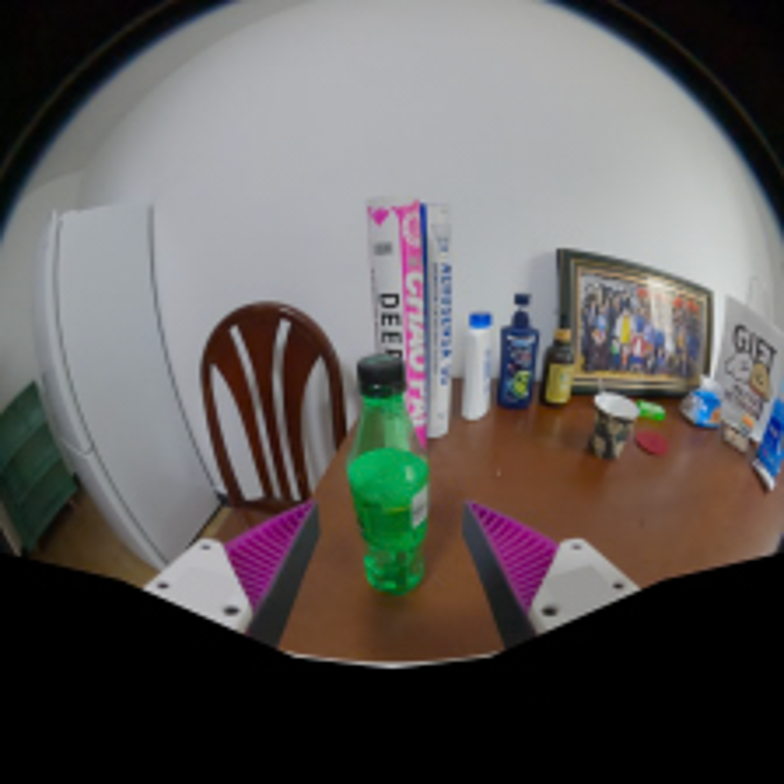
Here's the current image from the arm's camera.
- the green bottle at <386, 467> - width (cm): 6
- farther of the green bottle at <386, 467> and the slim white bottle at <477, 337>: slim white bottle
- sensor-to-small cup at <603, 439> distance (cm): 43
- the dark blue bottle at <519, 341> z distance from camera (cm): 56
